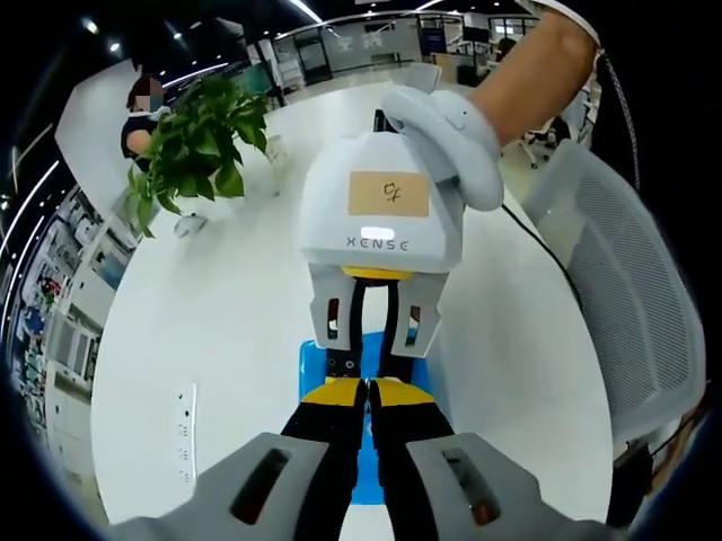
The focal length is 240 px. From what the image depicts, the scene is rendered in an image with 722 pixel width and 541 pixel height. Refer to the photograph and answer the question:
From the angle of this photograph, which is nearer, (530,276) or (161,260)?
(530,276)

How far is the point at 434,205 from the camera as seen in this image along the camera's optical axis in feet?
0.242

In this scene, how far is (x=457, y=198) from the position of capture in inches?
3.74

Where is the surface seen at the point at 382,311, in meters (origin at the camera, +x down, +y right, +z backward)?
(0.050, 0.021, -0.294)

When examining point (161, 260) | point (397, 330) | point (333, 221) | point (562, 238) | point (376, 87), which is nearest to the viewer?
point (333, 221)

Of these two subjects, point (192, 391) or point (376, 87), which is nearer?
point (192, 391)

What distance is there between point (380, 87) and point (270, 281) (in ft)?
4.371

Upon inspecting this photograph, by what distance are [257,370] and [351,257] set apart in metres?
0.274

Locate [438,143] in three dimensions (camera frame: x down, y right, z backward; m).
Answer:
(-0.046, 0.026, -0.074)

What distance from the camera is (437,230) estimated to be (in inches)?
2.91

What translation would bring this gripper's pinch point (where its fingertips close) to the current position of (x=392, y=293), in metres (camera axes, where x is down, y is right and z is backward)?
(-0.045, 0.013, -0.034)

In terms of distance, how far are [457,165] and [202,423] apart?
0.402 meters

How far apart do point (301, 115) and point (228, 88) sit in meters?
0.746

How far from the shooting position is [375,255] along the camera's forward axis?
76 mm

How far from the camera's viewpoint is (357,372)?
0.149 m

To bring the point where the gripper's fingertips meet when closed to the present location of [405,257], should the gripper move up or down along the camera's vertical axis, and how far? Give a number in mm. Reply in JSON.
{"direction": "up", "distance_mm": 63}

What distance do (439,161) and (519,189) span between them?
179.5 centimetres

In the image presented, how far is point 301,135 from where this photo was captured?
73.6cm

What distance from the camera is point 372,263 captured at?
80 mm

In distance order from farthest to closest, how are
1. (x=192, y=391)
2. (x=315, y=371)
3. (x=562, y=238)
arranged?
(x=562, y=238) > (x=192, y=391) > (x=315, y=371)

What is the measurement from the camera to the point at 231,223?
48.5 cm

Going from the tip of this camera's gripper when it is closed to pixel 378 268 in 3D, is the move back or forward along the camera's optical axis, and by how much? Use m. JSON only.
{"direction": "back", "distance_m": 0.027}

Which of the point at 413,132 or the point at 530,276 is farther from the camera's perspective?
the point at 530,276

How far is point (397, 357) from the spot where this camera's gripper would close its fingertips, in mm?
35

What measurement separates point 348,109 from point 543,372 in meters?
1.065

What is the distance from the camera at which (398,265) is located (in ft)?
0.259

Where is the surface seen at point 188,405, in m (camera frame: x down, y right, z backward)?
(0.206, -0.273, -0.247)
